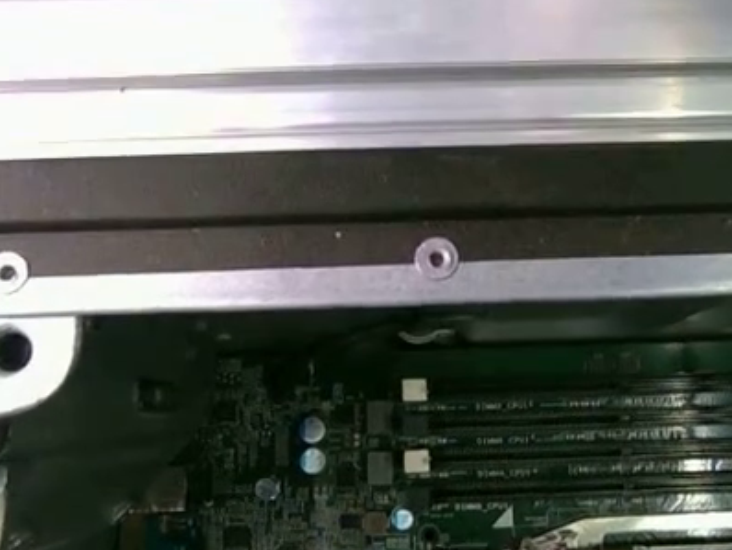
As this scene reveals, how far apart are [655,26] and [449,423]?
17.0 cm

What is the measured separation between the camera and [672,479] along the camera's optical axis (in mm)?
216

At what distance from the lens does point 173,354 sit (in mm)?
161

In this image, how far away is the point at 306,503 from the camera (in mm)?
224

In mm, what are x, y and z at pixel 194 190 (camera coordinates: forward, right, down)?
(87, -20, -10)

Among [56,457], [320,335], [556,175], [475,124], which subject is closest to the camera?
[556,175]

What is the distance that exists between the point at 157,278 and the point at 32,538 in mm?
63

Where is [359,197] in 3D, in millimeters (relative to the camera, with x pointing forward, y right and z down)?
(85, -1, -9)

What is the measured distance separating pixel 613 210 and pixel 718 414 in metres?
0.166

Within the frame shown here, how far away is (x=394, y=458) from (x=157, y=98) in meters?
0.160

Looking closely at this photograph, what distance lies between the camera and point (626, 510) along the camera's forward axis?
21.5 centimetres

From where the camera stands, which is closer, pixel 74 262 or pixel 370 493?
pixel 74 262

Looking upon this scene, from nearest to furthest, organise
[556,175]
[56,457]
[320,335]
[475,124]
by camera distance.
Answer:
1. [556,175]
2. [56,457]
3. [320,335]
4. [475,124]

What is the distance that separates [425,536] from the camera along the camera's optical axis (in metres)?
0.219

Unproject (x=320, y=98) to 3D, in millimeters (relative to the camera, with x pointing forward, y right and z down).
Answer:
(273, -16, -65)

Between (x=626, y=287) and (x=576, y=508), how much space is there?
156 millimetres

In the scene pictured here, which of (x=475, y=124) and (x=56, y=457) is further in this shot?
(x=475, y=124)

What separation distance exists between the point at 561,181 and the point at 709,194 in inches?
0.68

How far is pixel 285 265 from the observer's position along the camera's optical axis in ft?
0.280

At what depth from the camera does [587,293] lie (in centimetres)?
8.3

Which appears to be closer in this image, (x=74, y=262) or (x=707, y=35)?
(x=74, y=262)

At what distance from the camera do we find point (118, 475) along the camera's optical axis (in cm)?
14.5

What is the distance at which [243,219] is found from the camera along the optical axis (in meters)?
0.086
